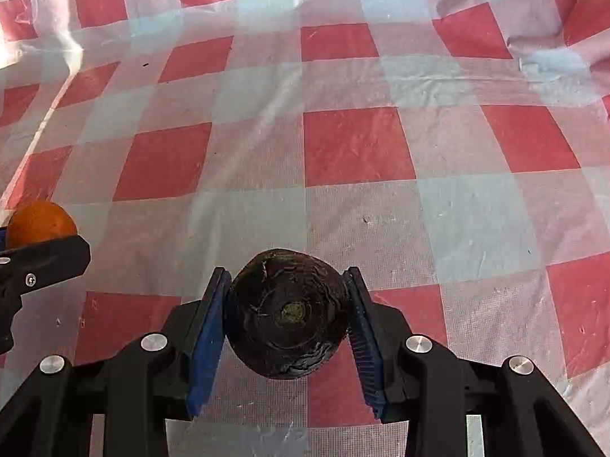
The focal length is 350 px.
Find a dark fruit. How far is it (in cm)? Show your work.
Pixel: (285, 302)
Endpoints: (230, 287), (339, 342)
Apparent size = sqrt((339 - 230)^2 + (342 - 287)^2) = 122 px
Actual size: about 3.8 cm
Distance = focal length * actual size / apparent size = 350 * 3.8 / 122 = 10.9 cm
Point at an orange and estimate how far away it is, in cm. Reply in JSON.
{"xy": [38, 221], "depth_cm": 12.6}
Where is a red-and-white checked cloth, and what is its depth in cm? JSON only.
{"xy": [454, 76], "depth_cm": 21.0}
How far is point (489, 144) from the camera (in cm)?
17.4
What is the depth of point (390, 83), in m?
0.213
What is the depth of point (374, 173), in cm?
17.3
